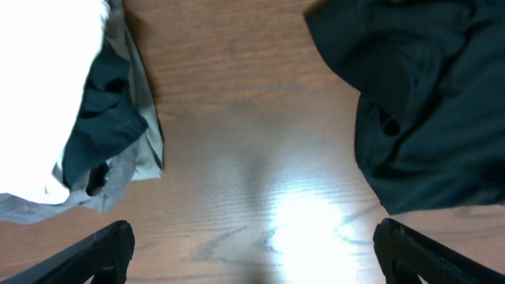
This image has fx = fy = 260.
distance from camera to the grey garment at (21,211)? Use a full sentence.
The camera depth at the grey garment at (21,211) is 30.9 centimeters.
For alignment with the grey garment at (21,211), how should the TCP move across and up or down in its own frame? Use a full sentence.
The alignment correction needed for the grey garment at (21,211) in the gripper's frame is 28.3 centimeters left and 14.0 centimeters down.
